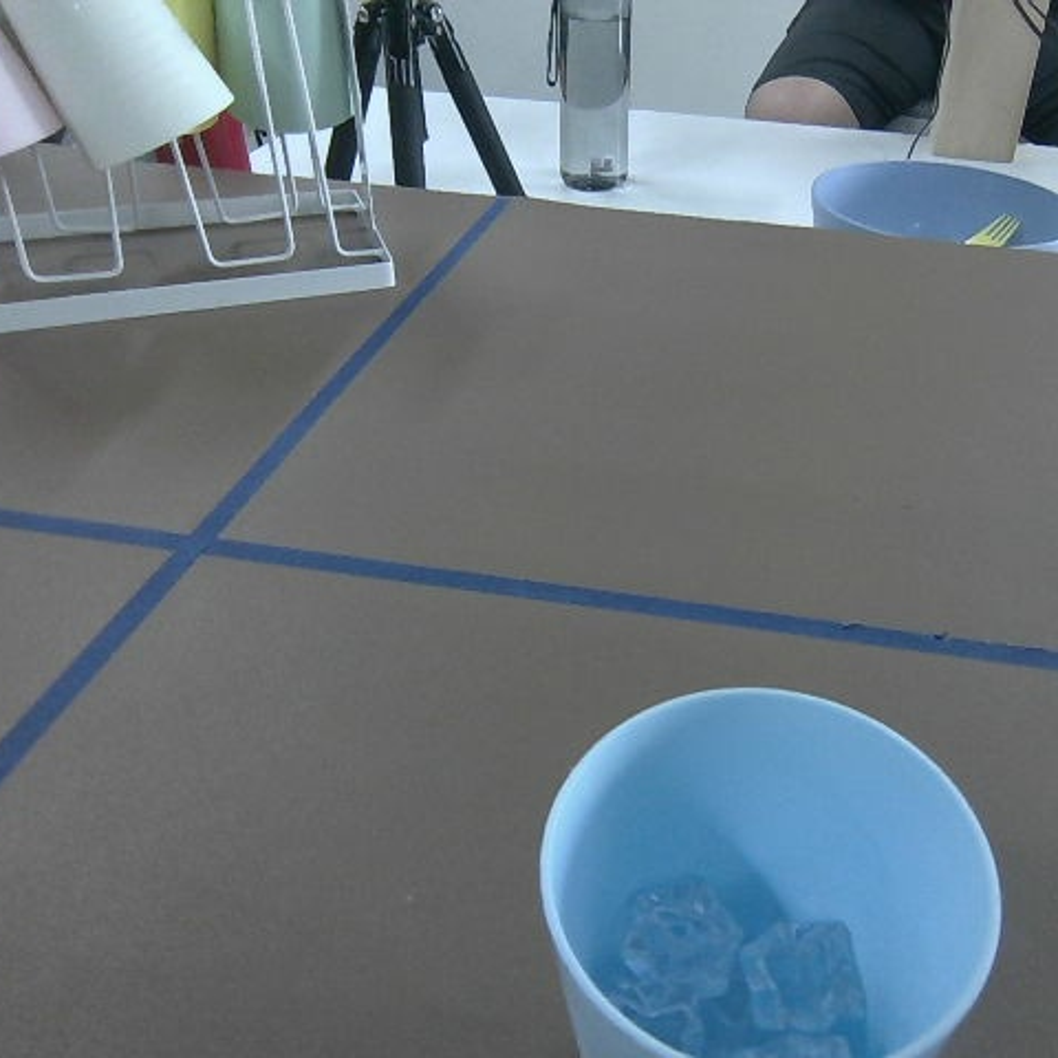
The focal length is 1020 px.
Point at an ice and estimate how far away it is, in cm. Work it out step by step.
Pixel: (801, 970)
Opposite edges: (748, 989), (856, 966)
Size in pixels = √((856 - 748)² + (989 - 966)²) = 110 px
Physical size ≈ 2.3 cm
Depth = focal length · physical size / size in pixels = 1020 · 2.3 / 110 = 21.3 cm
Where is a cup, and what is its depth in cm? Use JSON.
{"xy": [783, 794], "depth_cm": 21.2}
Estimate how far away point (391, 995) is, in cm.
23.9
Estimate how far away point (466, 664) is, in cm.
32.9
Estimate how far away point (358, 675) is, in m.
0.323
